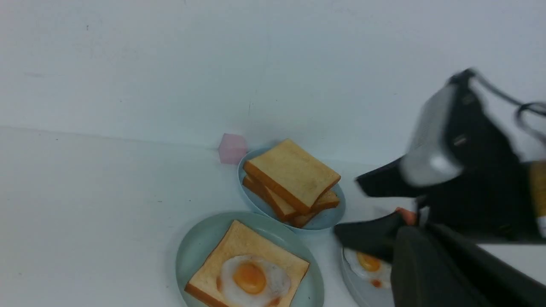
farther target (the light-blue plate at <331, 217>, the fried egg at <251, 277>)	The light-blue plate
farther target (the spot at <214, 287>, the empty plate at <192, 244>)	The empty plate at <192, 244>
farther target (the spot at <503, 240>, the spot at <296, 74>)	The spot at <296, 74>
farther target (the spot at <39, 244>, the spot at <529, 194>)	The spot at <39, 244>
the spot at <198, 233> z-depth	49.3 cm
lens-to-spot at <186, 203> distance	53.7 cm
